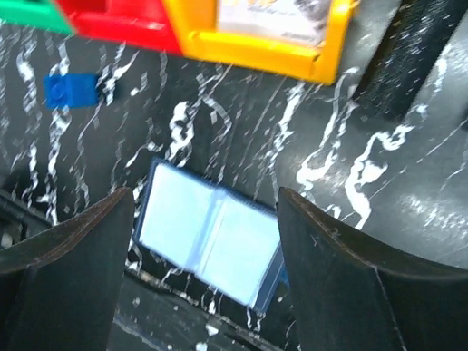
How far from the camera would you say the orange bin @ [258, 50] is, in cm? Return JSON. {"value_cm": 26}
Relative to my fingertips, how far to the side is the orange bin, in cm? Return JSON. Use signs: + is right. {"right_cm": 4}
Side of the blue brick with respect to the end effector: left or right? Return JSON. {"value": "left"}
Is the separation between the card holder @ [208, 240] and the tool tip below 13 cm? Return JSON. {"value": false}
